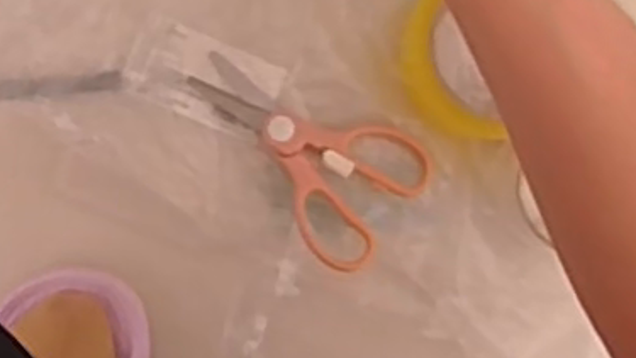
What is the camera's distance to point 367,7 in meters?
0.557

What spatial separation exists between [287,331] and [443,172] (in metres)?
0.131

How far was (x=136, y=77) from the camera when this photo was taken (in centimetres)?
54.9

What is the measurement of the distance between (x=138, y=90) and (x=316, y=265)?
0.475 ft

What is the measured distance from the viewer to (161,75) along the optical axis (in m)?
0.556

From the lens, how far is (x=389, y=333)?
56.6 cm

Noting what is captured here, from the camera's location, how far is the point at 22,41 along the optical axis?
1.686 feet

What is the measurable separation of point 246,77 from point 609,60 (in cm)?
30.1

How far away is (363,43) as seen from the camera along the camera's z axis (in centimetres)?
56.0

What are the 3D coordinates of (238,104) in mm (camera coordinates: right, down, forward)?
(-47, -44, 562)

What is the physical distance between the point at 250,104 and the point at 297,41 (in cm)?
4.6

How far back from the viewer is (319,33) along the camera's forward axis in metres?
0.559

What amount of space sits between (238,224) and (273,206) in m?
0.024

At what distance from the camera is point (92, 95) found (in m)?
0.531

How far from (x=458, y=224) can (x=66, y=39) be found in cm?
24.3

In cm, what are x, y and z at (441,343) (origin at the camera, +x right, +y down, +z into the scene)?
(7.2, 9.5, 56.2)

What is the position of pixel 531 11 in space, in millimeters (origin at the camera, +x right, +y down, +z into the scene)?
(64, -50, 289)

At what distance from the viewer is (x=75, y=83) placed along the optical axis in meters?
0.531
